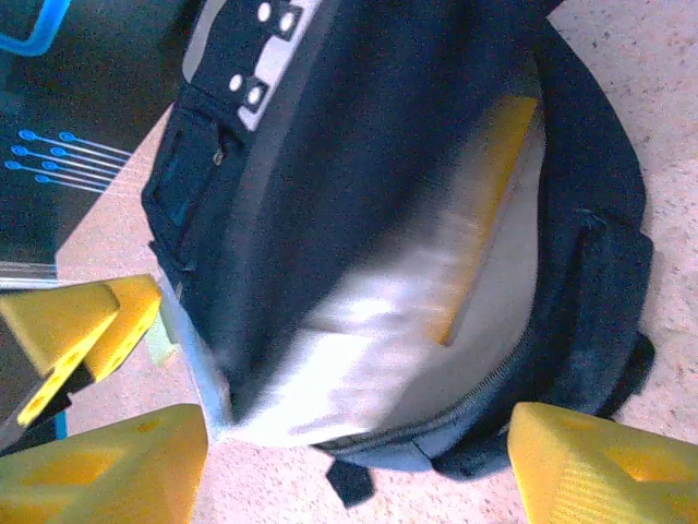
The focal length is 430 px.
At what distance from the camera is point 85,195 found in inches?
27.16

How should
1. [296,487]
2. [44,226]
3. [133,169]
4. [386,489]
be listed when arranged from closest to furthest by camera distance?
[386,489] → [296,487] → [133,169] → [44,226]

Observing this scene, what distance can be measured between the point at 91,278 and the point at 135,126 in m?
0.282

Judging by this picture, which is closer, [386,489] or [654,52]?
[654,52]

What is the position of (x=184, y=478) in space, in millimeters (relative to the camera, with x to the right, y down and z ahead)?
(-33, 42, 83)

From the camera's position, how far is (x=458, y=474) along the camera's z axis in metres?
0.219

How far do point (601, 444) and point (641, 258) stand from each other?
0.170 m

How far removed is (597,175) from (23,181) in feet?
2.421

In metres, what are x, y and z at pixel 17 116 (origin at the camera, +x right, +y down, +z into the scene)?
(-0.408, -0.184, 0.518)

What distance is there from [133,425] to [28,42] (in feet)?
1.748

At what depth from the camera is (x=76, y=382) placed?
0.757ft

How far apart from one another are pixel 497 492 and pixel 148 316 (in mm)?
231

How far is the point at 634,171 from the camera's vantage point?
21.5 cm

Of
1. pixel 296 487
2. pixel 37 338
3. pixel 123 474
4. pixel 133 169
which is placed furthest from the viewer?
pixel 133 169

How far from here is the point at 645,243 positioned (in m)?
0.206

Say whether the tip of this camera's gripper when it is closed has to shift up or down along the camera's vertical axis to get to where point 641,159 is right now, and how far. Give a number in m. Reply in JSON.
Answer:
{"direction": "up", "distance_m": 0.090}

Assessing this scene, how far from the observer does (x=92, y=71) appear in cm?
48.8

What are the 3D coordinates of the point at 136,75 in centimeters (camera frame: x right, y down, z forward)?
(-25.7, -22.9, 50.8)

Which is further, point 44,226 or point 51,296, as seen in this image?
point 44,226

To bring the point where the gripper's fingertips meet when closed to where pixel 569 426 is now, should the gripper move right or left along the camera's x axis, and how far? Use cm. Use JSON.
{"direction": "right", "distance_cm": 3.9}

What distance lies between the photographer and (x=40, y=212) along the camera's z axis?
70.0 centimetres

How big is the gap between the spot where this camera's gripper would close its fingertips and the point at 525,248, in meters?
0.171

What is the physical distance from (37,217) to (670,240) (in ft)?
2.802

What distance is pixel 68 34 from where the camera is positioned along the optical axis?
44.1 centimetres

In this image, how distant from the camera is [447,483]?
279 millimetres

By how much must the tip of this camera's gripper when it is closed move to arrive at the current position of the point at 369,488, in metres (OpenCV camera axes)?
(0.012, 0.130, 0.223)

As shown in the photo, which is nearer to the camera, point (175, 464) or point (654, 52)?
point (175, 464)
